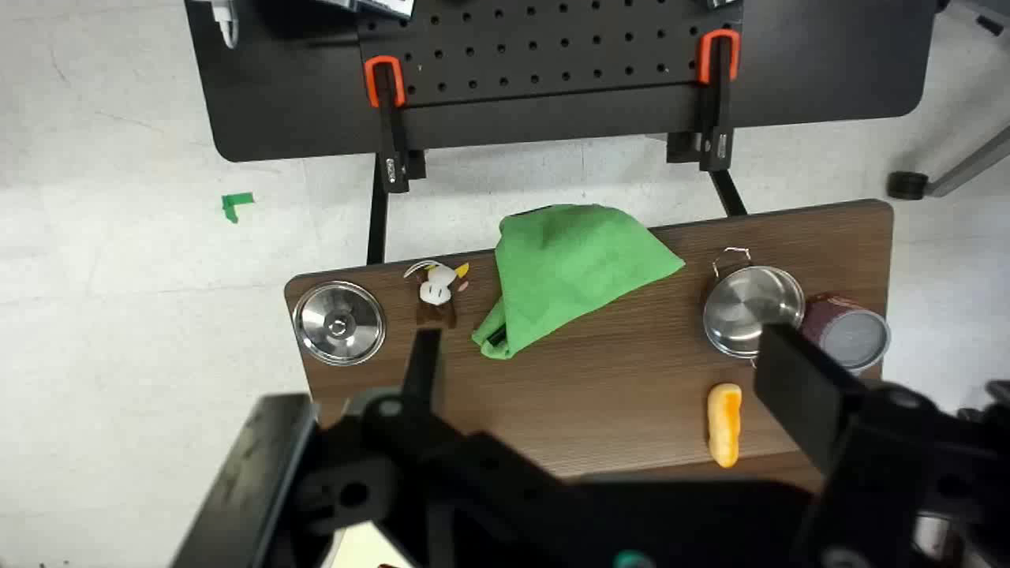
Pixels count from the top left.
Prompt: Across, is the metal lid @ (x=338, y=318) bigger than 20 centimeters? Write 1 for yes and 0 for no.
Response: 0

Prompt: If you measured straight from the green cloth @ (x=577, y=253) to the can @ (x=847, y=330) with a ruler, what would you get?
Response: Approximately 26.7 centimeters

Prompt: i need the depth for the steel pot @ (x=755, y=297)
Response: Approximately 58.3 centimeters

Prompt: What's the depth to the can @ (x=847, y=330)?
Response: Approximately 55.4 centimeters

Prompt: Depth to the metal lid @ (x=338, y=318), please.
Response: Approximately 62.7 centimeters

